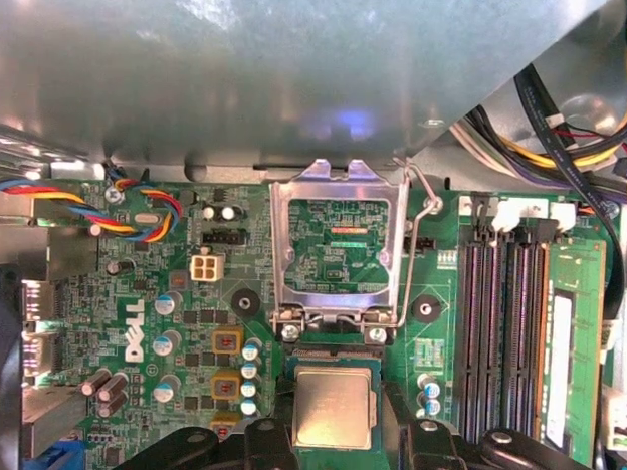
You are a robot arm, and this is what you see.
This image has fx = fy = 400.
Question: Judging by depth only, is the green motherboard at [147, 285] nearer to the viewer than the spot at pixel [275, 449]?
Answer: No

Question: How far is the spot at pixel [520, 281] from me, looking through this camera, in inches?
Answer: 6.2 inches

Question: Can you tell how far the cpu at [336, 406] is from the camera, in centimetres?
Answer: 15.1 centimetres

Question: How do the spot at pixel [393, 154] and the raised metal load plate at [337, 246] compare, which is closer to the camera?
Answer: The spot at pixel [393, 154]

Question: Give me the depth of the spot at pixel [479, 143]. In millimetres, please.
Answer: 152 millimetres

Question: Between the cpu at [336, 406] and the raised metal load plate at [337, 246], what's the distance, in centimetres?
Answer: 6.2 centimetres

